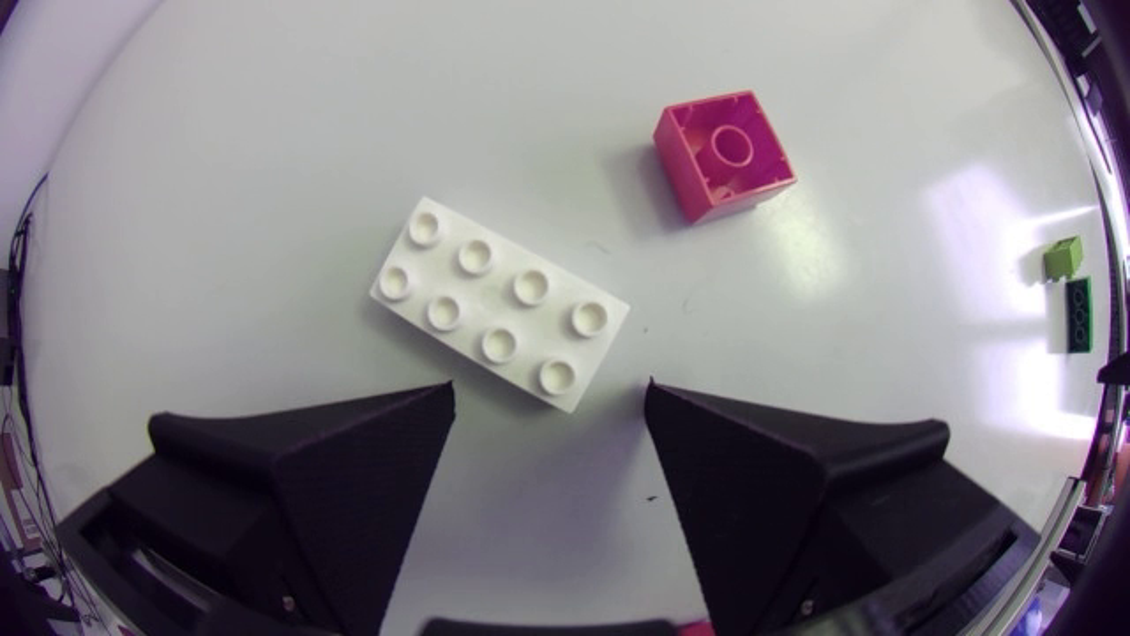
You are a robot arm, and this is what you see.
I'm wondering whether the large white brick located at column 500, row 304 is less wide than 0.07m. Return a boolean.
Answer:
true
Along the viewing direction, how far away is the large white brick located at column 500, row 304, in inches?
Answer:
approx. 3.9in
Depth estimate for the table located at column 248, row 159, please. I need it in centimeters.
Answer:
approx. 13.1cm
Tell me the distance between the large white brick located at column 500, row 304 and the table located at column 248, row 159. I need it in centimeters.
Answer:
approx. 13.4cm
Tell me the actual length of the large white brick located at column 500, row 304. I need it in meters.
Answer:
approx. 0.062m
